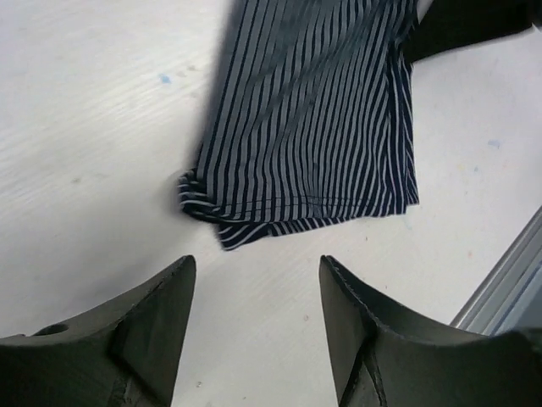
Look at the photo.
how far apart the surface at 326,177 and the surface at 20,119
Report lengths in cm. My estimate is 19.2 centimeters.
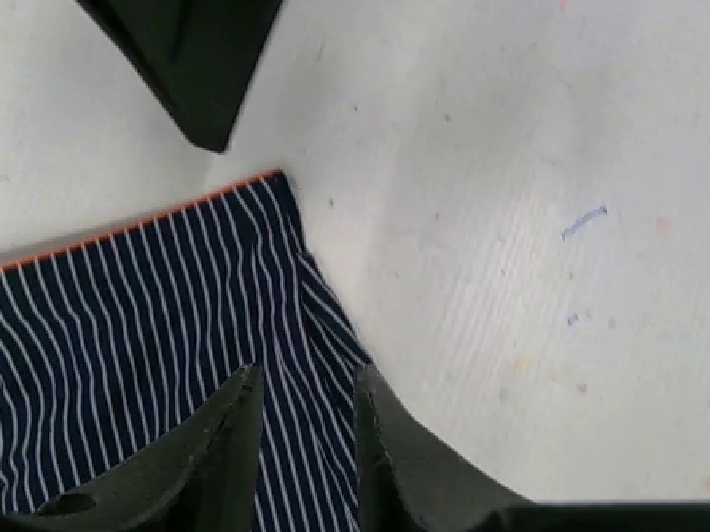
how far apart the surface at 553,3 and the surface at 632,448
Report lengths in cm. My estimate is 20.6 centimeters.
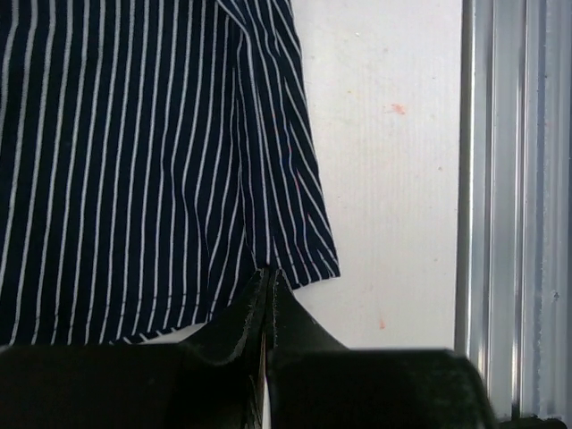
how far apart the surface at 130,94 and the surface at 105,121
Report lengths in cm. My estimate is 1.8 centimeters.
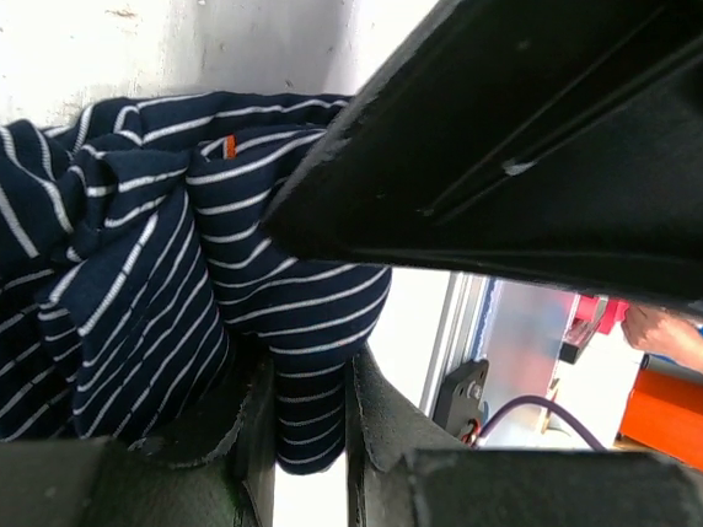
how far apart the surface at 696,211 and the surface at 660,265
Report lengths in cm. My estimate is 1.0 centimeters.
